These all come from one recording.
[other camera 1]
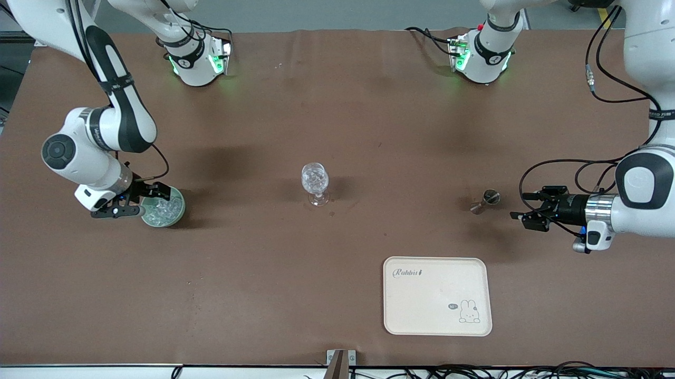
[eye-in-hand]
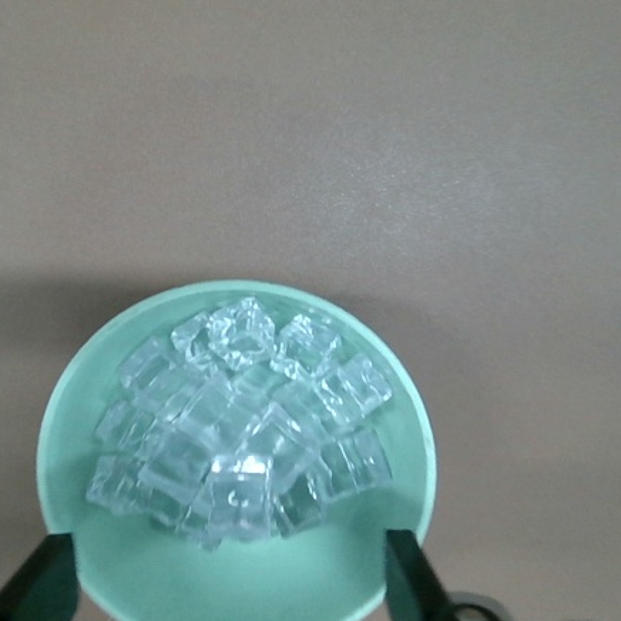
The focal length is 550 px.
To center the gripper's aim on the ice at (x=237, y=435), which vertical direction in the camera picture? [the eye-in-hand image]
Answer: up
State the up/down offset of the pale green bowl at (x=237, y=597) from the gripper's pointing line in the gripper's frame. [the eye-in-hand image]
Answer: down: 4.2 centimeters
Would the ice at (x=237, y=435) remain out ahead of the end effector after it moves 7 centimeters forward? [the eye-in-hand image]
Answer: no
